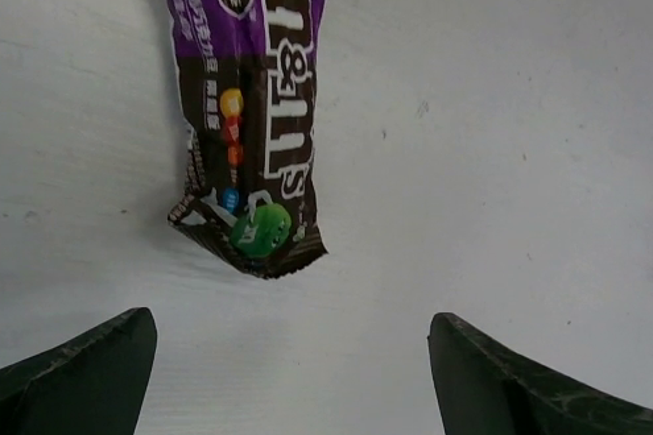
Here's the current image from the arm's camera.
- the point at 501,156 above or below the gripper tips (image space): above
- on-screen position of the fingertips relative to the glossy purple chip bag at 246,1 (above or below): below
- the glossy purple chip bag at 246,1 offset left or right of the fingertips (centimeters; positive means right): -1.1
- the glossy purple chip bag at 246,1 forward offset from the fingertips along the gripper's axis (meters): 0.055
